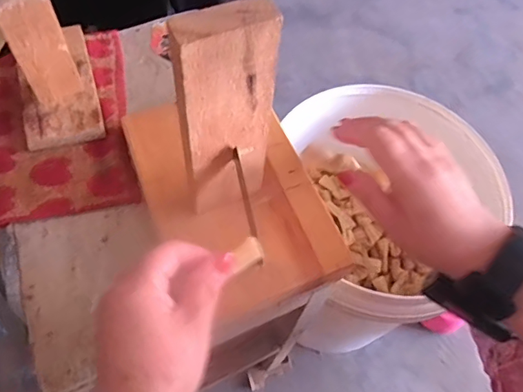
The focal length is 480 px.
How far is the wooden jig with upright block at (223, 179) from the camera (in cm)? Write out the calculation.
Opposite edges: (186, 14), (270, 307)
True size ≈ 21.0 cm
Size in pixels = sqrt((270 - 186)^2 + (307 - 14)^2) = 305 px
Depth = focal length * true size / size in pixels = 480 * 21.0 / 305 = 33.0 cm
